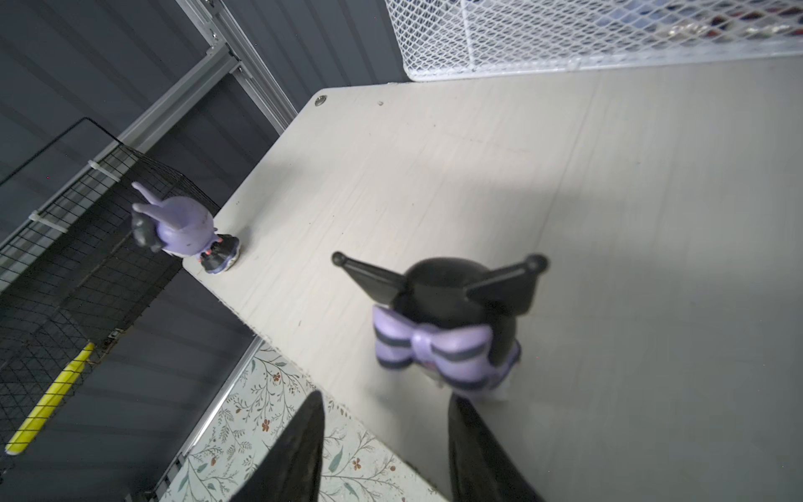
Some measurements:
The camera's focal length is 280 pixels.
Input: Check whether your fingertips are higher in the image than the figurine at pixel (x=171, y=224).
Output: no
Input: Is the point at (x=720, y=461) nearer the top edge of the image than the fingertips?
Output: no
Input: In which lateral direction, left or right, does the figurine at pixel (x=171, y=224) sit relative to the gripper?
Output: left
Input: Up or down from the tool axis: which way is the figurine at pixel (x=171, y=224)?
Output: up
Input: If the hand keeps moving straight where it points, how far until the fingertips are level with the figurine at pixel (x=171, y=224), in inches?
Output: 3.2
